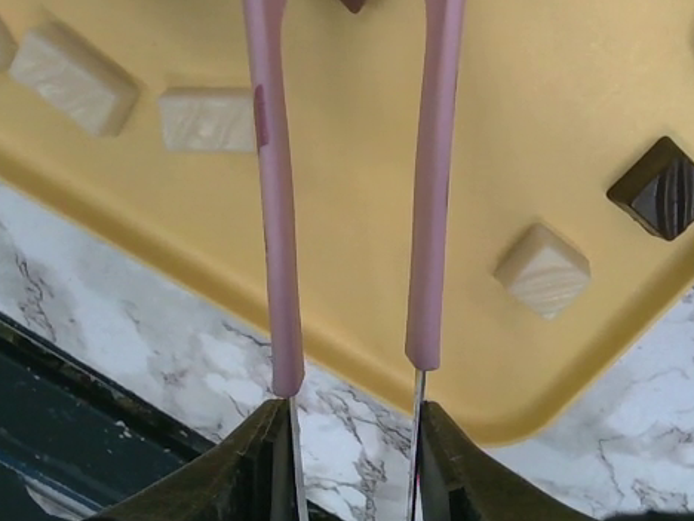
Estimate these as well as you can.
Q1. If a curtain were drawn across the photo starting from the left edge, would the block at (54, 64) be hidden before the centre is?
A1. yes

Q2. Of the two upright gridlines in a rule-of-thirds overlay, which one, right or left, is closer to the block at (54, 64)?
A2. left

